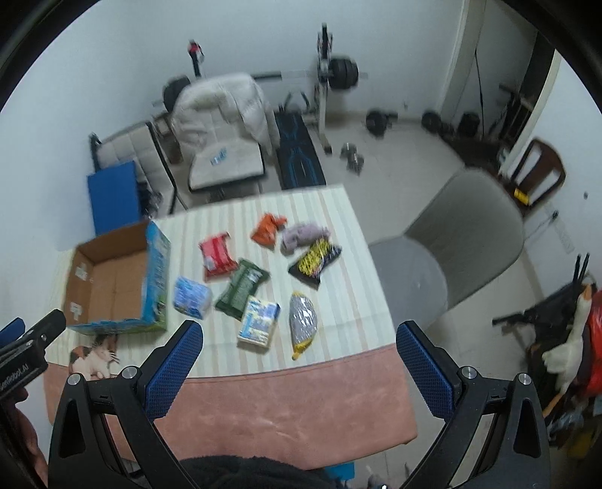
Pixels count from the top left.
the point at column 201, row 260 camera depth - 0.577 m
the point at column 392, row 343 camera depth - 0.469 m
the point at column 303, row 161 camera depth - 1.610 m
the point at column 411, row 340 camera depth - 0.097 m
the point at column 236, row 223 camera depth - 0.630 m
the point at column 409, row 167 camera depth - 1.822 m
